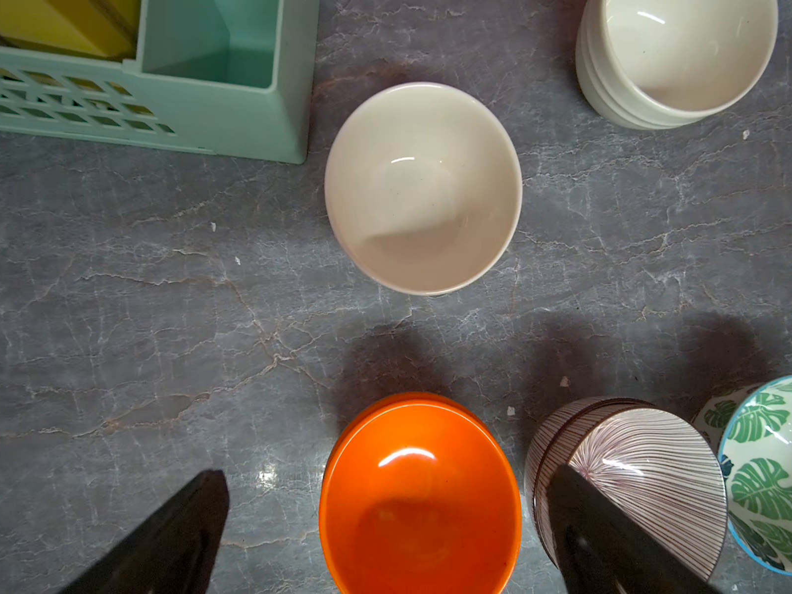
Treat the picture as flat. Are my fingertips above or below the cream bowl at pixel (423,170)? In the picture, the fingertips are below the cream bowl at pixel (423,170).
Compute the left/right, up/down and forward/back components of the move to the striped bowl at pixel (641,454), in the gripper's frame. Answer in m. It's 0.175 metres right, 0.106 metres down and 0.094 metres forward.
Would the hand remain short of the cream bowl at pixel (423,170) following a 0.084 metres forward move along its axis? Yes
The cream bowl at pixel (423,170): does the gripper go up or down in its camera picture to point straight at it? Move the hand up.
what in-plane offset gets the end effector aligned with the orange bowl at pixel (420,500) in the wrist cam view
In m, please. Correction is 0.023 metres right and 0.129 metres down.
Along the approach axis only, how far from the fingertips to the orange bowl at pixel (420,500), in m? Approximately 0.080 metres.
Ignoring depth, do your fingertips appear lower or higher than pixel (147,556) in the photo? The fingertips are higher in the photo.
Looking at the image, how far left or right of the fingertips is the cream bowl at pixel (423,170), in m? Best guess: 0.028 metres right.
